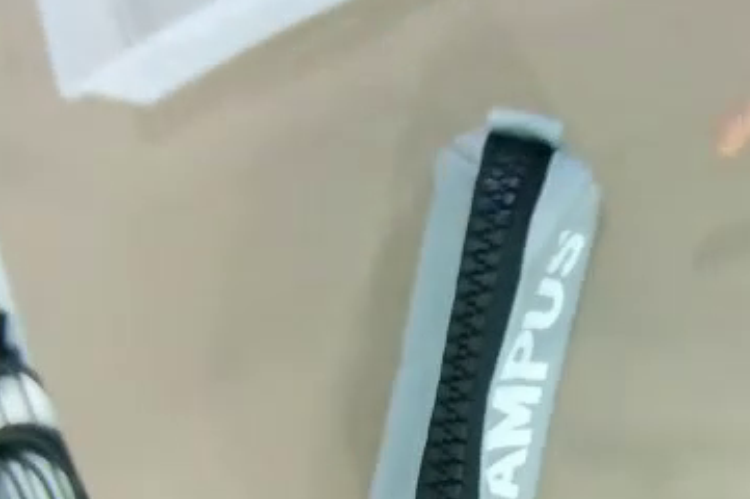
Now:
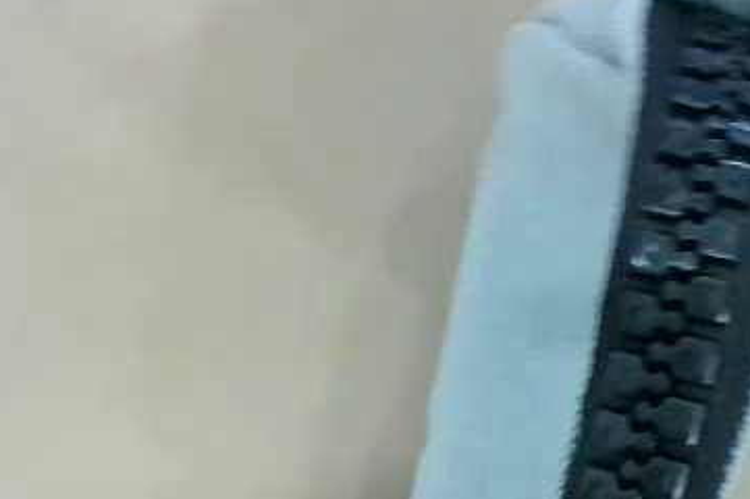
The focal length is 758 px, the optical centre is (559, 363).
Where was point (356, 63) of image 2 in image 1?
[337, 184]
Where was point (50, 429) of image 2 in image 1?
[153, 406]
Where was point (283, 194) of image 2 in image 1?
[302, 254]
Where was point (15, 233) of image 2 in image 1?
[132, 287]
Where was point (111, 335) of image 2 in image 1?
[198, 342]
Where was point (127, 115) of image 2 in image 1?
[207, 216]
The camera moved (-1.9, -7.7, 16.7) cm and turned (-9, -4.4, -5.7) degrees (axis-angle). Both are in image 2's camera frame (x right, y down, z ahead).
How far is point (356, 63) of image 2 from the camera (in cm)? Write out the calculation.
Match in image 1: (337, 184)
Lens distortion: too large to triangulate
Depth ~ 17.9 cm
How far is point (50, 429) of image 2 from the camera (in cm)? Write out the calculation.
Match in image 1: (153, 406)
Lens distortion: too large to triangulate
Depth ~ 20.9 cm
